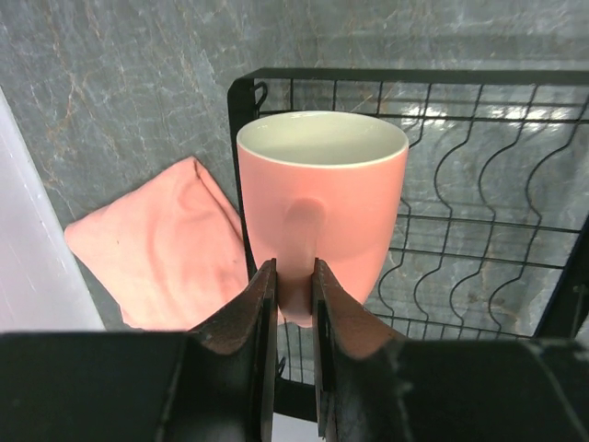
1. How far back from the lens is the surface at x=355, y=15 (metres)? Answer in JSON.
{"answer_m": 0.275}
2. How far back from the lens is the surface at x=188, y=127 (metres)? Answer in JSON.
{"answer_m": 0.358}
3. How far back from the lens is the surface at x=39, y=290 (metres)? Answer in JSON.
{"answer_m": 0.483}
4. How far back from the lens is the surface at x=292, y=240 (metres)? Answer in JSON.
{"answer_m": 0.138}
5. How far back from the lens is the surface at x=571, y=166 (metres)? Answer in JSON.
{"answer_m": 0.290}
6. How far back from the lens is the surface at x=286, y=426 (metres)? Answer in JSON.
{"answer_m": 0.539}
